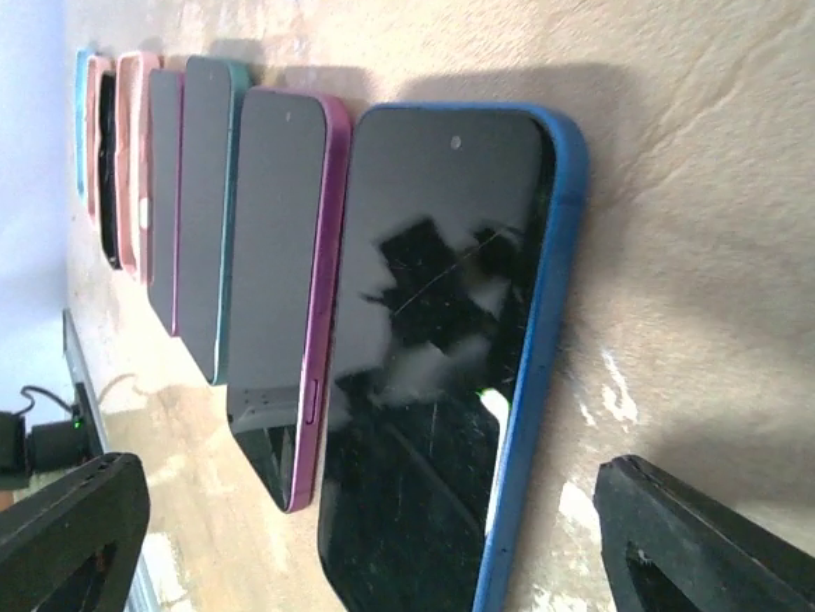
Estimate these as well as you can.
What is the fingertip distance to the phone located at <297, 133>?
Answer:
Approximately 113 millimetres
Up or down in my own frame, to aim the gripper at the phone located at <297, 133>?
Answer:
Up
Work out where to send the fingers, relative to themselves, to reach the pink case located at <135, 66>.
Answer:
160 millimetres to the left, 50 millimetres up and 321 millimetres forward
